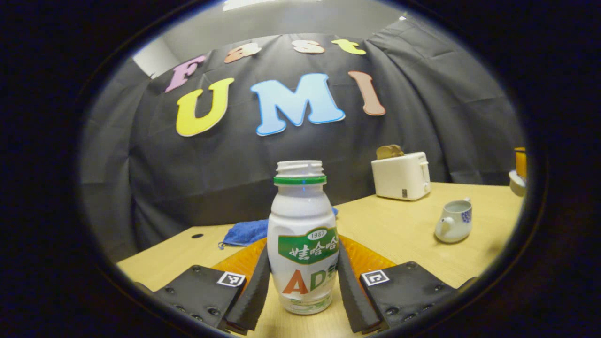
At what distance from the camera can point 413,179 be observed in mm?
419

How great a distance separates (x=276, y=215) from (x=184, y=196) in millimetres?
746

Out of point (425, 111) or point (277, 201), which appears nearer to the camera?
point (277, 201)

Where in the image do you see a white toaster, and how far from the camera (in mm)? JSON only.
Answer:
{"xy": [401, 176], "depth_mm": 457}

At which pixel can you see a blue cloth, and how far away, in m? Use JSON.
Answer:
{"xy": [247, 232], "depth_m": 0.392}

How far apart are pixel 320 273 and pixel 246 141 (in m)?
0.62

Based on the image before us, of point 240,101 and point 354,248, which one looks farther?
point 240,101

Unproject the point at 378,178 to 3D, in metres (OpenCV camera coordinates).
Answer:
(0.321, 0.031, 0.601)

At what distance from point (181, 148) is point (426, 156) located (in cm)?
138.4

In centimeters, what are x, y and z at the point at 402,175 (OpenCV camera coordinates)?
(34.5, 1.4, 45.1)

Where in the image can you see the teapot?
[454, 220]

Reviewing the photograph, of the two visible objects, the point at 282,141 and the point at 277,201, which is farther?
the point at 282,141

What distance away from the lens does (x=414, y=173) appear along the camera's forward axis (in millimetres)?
417

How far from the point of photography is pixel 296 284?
0.09 m

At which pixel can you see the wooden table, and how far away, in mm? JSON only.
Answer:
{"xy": [404, 230], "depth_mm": 273}

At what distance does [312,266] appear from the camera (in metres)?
0.09

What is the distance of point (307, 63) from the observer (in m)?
0.62

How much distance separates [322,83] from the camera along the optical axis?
24.91 inches

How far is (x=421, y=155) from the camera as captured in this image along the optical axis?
42.7 cm

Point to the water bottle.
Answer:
[302,237]

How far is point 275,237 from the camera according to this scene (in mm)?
95

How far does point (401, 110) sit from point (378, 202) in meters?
0.65
